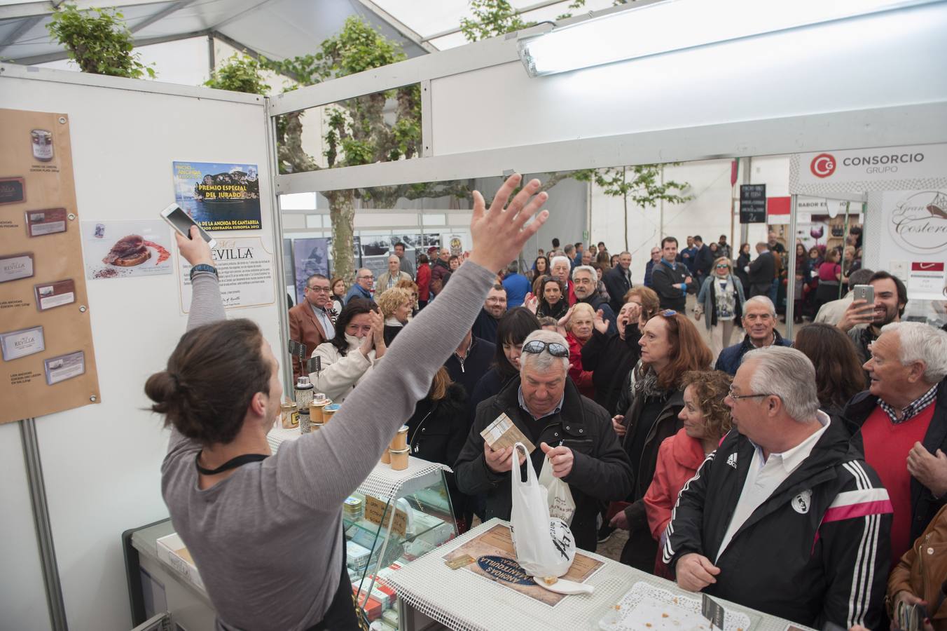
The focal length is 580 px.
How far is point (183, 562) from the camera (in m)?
2.73
